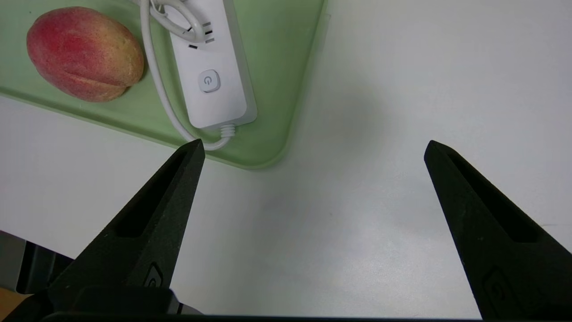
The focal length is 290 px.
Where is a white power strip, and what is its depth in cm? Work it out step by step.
Position in the image: (211, 61)
Endpoints: (179, 70), (244, 55)
Size in pixels = √((244 − 179)² + (70 − 55)²) = 67 px
Actual size ≈ 5.3 cm
Distance = focal length × actual size / size in pixels = 290 × 5.3 / 67 = 22.9 cm
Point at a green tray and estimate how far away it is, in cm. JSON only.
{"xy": [277, 21], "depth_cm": 24.2}
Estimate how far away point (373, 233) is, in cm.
23.7
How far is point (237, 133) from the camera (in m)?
0.253
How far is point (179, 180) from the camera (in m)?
0.093
